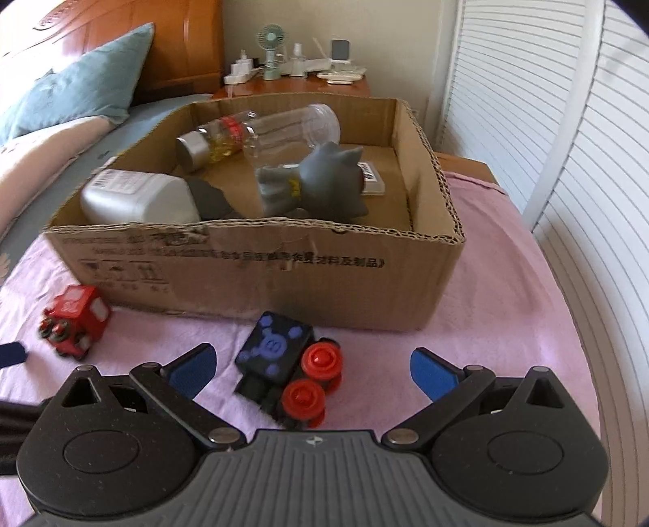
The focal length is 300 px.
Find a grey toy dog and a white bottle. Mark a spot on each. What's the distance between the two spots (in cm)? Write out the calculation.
Grey toy dog: at (325, 185), depth ≈ 18.7 cm
White bottle: at (116, 196), depth ≈ 15.6 cm
Gap in the image plane ≈ 13.2 cm
Depth gap = 18.7 - 15.6 = 3.1 cm
Straight-line distance = √(gap in the image plane² + depth gap²) = √(13.2² + 3.1²) = 13.6 cm
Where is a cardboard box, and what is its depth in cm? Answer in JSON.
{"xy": [379, 273], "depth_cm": 13.6}
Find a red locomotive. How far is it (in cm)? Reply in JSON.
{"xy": [75, 322], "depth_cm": 15.1}
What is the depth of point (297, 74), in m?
0.851
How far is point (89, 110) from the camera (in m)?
0.630
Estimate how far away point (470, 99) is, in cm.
75.1
